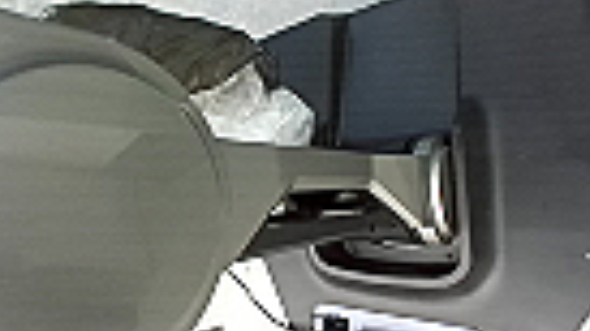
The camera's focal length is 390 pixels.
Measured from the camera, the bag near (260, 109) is 36.3 cm away.
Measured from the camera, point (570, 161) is 39.2 cm away.
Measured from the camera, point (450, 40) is 46.2 cm away.
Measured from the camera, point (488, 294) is 40.4 cm away.
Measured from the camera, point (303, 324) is 54.3 cm away.
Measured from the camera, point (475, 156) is 43.2 cm away.
